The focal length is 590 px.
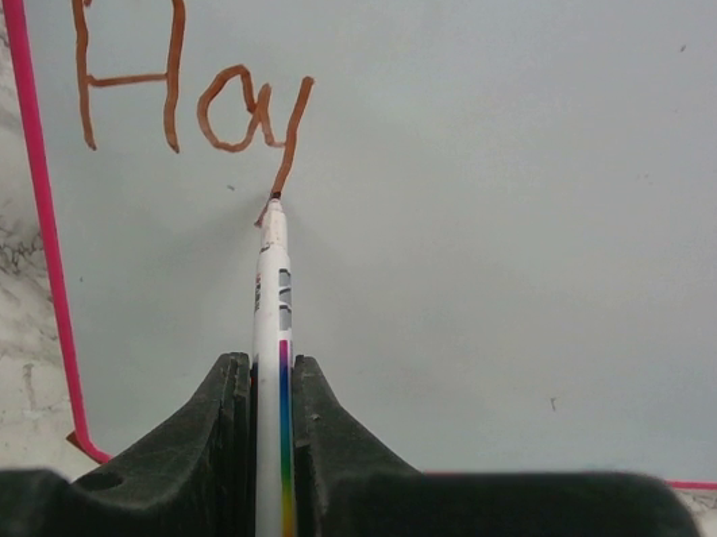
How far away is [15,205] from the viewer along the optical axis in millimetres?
333

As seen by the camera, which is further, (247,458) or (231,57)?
(231,57)

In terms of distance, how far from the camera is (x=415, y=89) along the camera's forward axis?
19.2 cm

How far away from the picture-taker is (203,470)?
0.076 m

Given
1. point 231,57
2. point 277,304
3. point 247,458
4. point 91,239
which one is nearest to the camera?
point 247,458

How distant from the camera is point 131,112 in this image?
0.601 ft

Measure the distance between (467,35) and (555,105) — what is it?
0.040 metres

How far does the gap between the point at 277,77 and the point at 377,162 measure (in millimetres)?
45

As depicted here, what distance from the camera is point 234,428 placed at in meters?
0.098

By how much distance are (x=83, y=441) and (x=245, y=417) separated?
219 mm

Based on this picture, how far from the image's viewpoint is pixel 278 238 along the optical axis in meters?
0.178

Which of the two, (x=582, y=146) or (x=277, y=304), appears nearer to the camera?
(x=277, y=304)

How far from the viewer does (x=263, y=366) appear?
14.0 centimetres

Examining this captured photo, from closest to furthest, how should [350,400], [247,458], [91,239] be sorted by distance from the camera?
[247,458]
[91,239]
[350,400]

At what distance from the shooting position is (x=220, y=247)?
21.9 cm

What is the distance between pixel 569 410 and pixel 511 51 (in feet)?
0.631

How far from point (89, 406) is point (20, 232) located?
131 mm

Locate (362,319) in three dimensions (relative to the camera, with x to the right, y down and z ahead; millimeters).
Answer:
(1, 22, 252)

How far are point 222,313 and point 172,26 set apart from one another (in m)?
0.114

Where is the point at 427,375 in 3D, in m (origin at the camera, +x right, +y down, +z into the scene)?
(0.032, 0.051, 0.279)

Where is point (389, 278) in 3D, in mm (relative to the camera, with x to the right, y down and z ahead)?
(12, 4, 239)

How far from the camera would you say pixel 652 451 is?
1.113ft

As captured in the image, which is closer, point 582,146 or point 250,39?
point 250,39
